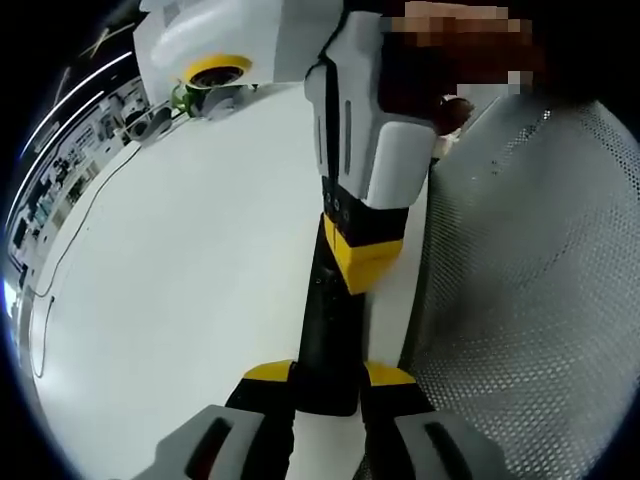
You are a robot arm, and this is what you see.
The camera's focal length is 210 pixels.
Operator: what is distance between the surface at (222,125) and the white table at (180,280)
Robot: 36.9cm.
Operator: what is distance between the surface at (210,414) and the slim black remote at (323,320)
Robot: 9.1cm.
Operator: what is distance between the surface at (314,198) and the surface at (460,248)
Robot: 14.0cm.
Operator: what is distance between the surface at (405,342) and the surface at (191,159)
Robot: 39.4cm.
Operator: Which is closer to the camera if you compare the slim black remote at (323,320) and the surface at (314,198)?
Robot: The slim black remote at (323,320).
